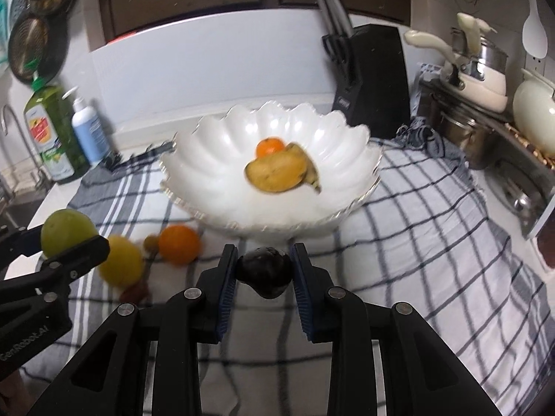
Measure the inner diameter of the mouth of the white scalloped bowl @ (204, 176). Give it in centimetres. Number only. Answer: 27
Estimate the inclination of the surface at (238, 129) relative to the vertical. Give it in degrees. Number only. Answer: 38
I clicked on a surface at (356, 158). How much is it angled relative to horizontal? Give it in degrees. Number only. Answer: 58
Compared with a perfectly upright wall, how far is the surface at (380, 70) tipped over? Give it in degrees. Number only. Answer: 1
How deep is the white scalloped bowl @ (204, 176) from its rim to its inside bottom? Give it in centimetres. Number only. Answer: 6
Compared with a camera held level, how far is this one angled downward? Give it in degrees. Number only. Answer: 46
